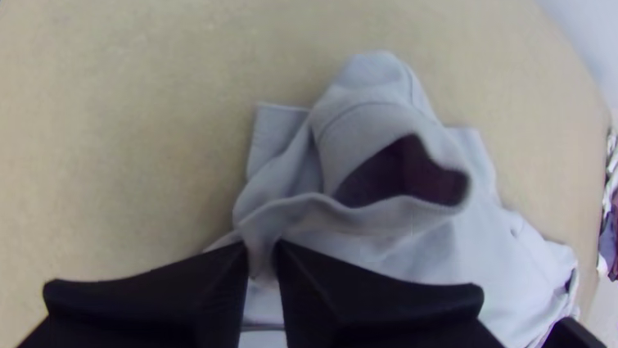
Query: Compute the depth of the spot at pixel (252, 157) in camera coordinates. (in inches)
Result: Somewhere near 5 inches.
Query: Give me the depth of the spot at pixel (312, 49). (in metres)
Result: 0.14 metres, roughly.
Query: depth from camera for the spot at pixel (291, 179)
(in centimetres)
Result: Around 12 centimetres.
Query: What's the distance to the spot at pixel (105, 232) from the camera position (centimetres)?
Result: 11 centimetres or so.
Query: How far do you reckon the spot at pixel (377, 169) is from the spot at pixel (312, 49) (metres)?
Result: Approximately 0.07 metres.
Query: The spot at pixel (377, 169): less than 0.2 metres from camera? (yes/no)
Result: yes
